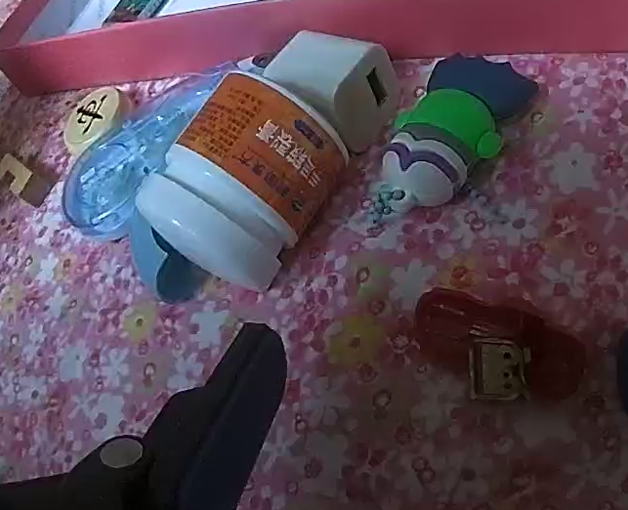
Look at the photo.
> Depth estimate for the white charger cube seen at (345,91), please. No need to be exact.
The camera is 155 mm from the white charger cube seen at (345,91).
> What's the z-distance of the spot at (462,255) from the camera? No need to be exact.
Approximately 141 mm.
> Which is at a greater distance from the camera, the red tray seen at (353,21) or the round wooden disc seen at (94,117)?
The round wooden disc is farther.
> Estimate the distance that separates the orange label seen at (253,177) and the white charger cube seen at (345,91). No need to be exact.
Somewhere around 36 mm.
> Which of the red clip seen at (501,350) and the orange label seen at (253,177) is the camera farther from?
That would be the orange label.
